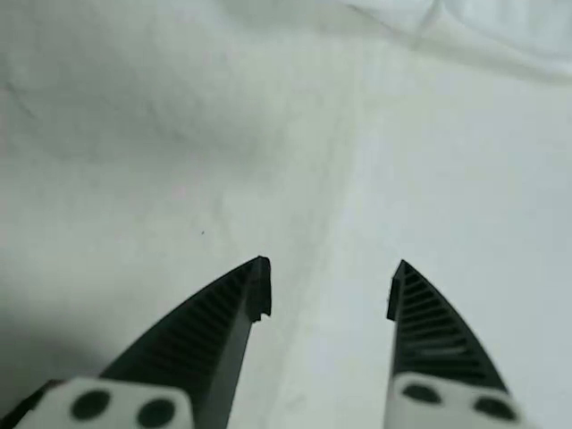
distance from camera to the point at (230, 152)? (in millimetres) 173 mm
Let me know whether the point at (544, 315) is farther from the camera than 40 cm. no
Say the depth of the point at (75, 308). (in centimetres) 17.5 cm
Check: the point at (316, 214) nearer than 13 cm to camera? no
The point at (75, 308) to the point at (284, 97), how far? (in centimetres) 12.8 cm
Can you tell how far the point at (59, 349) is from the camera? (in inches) 7.0 in
